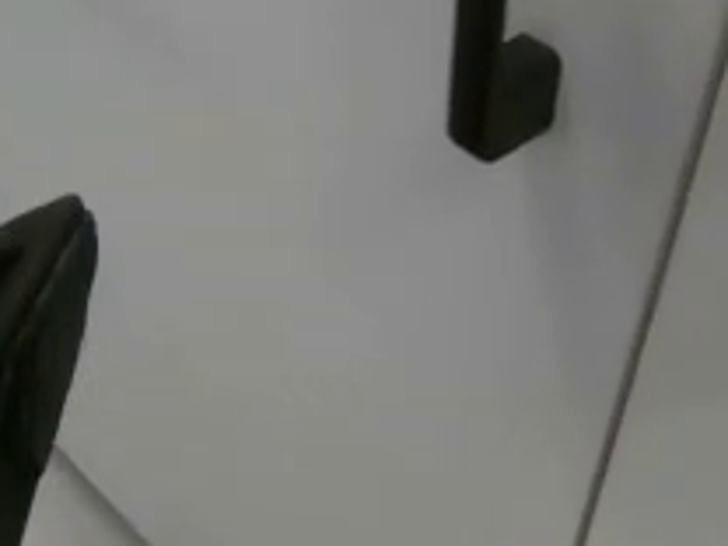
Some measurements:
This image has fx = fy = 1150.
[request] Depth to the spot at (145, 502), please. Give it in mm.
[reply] 642 mm
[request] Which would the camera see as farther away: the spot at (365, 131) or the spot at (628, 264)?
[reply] the spot at (365, 131)
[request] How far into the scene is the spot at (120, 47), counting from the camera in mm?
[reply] 363 mm
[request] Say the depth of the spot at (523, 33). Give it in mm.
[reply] 218 mm
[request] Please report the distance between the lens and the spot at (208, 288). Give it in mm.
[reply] 409 mm
